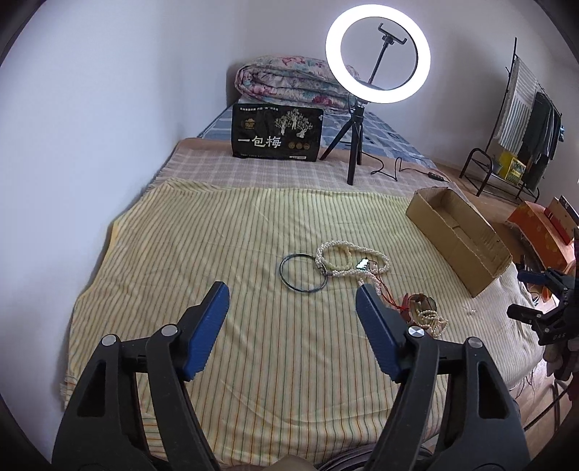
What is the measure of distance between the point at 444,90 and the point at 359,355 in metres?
2.187

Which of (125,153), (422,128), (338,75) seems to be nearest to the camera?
(125,153)

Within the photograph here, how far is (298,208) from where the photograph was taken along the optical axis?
1.378ft

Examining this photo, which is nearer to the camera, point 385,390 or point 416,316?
point 385,390

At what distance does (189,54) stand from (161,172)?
393mm

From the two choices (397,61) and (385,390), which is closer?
(385,390)

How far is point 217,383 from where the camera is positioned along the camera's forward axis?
0.189m

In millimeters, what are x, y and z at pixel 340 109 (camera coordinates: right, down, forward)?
(288, -691, 1137)

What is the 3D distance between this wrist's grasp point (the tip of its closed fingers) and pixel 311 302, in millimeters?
166

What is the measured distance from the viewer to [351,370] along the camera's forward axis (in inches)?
8.56

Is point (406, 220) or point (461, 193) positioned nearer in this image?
point (406, 220)

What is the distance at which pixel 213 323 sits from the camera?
3.37 inches

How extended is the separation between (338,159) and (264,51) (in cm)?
126.7

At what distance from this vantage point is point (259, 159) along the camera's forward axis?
1.847 ft

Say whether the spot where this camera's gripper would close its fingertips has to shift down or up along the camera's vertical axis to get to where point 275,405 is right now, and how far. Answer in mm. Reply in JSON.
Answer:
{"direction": "down", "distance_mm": 151}

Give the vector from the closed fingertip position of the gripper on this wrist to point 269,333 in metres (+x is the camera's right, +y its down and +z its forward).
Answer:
(-0.025, 0.089, 0.114)

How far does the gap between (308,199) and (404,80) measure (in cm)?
170.4

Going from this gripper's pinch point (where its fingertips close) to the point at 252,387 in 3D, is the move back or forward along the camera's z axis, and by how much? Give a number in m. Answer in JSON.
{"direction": "forward", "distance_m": 0.062}

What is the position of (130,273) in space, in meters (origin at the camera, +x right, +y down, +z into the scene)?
(-0.235, 0.065, 0.262)

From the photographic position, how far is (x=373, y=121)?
49.12 inches

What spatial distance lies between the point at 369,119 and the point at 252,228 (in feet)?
4.217

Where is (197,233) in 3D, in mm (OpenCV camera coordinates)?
(-150, 7, 339)

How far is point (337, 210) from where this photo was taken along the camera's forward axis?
435mm

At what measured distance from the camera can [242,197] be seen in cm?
42.3

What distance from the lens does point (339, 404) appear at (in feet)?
0.609

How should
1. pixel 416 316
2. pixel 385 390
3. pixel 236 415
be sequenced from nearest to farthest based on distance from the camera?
pixel 236 415 → pixel 385 390 → pixel 416 316

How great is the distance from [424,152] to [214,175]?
81.11 inches
